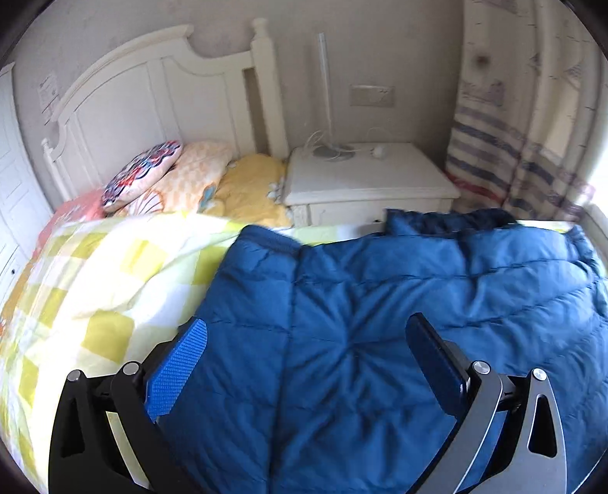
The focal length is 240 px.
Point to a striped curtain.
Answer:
[518,150]

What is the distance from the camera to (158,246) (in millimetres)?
276

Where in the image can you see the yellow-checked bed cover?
(112, 286)

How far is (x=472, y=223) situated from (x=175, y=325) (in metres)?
0.374

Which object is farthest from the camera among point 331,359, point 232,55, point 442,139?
point 442,139

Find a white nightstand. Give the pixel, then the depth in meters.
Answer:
(367, 181), 0.664 meters

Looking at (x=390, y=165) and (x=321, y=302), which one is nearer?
(x=321, y=302)

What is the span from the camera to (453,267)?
0.170m

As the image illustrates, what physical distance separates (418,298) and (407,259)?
3.6cm

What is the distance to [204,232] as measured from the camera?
1.028 ft

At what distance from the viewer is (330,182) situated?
2.231ft

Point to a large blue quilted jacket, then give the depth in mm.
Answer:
[383,305], 153 mm

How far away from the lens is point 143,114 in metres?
0.735

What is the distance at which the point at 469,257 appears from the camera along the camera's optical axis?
0.175 meters

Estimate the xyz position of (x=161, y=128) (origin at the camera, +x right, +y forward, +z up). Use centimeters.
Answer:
(-60.8, 79.6, 50.6)

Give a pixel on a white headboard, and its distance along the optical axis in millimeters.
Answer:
(151, 100), 702 millimeters

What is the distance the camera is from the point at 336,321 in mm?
152

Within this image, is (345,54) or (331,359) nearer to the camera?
(331,359)

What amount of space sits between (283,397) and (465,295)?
14.8cm

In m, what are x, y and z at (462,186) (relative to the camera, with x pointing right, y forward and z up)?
(0.526, 0.654, 0.204)

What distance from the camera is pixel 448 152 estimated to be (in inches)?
26.79

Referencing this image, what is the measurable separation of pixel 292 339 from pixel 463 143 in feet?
2.602
